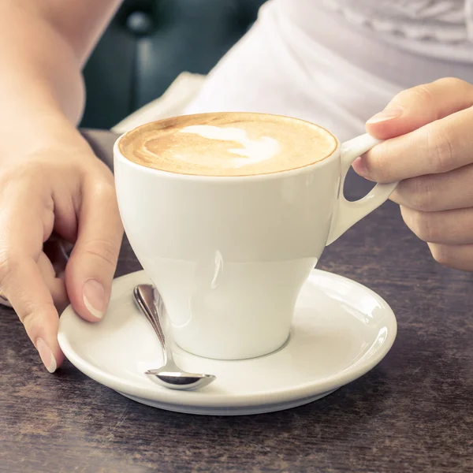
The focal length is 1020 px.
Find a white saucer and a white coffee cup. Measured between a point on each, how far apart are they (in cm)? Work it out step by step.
White saucer: at (238, 385), depth ≈ 41.5 cm
White coffee cup: at (236, 243), depth ≈ 40.9 cm
Offset in the image plane ≈ 5.8 cm
Depth offset = 41.5 - 40.9 = 0.6 cm
Distance = √(offset in the image plane² + depth offset²) = √(5.8² + 0.6²) = 5.8 cm
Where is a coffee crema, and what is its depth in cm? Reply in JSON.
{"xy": [227, 143], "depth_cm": 45.3}
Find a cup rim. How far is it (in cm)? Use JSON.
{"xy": [230, 178], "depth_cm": 39.4}
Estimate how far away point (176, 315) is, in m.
0.448
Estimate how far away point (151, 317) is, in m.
0.463
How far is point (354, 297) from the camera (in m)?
0.481
